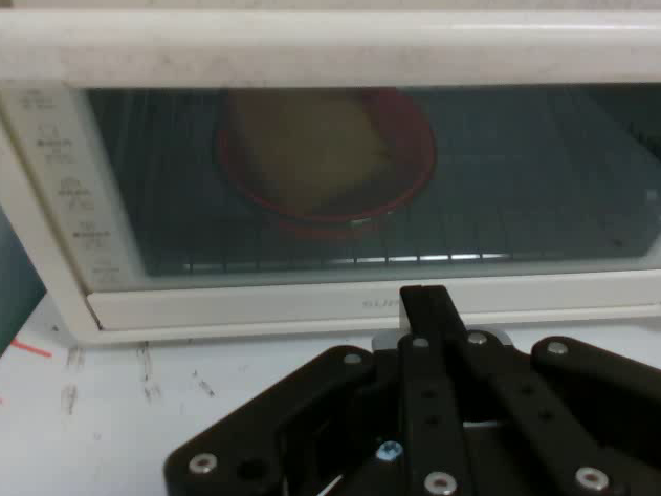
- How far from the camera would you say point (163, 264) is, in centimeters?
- 38.4 cm
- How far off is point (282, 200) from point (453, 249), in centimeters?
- 12.1 cm
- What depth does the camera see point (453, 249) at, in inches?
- 16.2 in
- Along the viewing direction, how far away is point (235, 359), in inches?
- 18.1 in
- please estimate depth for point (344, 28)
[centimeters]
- 20.3 cm
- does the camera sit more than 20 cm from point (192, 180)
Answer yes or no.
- yes
